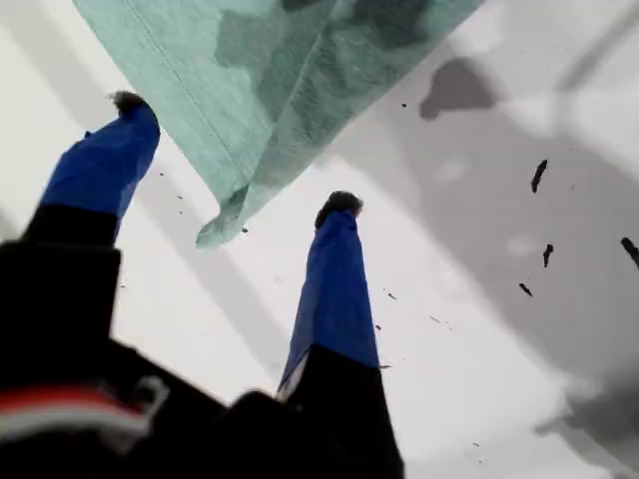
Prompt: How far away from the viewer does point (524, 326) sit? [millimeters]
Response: approximately 186 millimeters

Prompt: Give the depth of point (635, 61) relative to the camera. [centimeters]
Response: approximately 12.5 centimeters

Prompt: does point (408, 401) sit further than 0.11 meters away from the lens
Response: yes

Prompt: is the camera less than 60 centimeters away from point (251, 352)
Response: yes

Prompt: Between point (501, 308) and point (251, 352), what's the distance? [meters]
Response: approximately 0.149 meters

